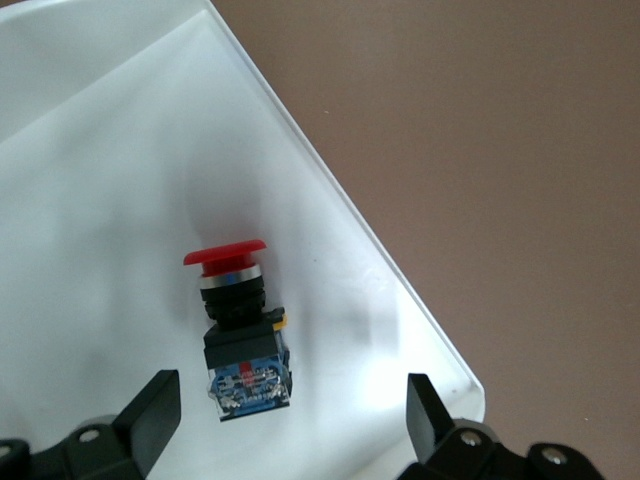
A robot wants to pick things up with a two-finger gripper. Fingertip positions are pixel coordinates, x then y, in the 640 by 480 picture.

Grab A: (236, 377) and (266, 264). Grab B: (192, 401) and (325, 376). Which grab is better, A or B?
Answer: B

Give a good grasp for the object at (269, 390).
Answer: [[193, 331], [309, 310]]

